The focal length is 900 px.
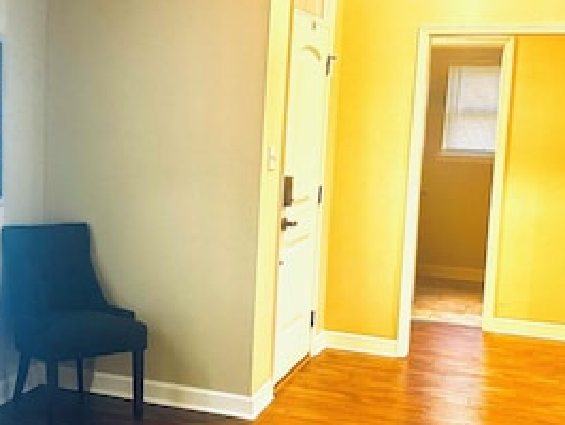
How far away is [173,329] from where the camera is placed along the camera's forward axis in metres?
4.50

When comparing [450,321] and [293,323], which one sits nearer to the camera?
[293,323]

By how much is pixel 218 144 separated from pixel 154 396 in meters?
1.32

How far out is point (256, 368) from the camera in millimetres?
4487

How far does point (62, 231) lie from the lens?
441 cm

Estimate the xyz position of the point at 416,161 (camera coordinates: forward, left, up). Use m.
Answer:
(5.63, -0.78, 0.30)

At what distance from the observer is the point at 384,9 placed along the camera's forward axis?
221 inches

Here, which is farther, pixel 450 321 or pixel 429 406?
pixel 450 321

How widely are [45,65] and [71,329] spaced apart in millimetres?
1420

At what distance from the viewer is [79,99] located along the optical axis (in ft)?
14.8

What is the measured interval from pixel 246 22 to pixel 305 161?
3.74 feet

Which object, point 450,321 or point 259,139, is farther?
point 450,321

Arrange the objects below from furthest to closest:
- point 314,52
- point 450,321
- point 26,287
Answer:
point 450,321
point 314,52
point 26,287

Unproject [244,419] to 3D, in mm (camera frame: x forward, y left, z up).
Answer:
(4396, 189, -1003)

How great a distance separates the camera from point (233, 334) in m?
4.41

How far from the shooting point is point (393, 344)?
5.80m

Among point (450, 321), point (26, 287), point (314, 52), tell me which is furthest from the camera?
point (450, 321)

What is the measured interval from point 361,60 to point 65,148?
203cm

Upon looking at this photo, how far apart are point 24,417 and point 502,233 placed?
3.77 m

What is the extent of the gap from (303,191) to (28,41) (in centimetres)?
176

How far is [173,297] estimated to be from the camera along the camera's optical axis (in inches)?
177

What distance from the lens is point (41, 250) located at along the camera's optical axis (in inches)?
169

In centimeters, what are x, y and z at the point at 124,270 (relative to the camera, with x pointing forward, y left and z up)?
(454, 80, -29)
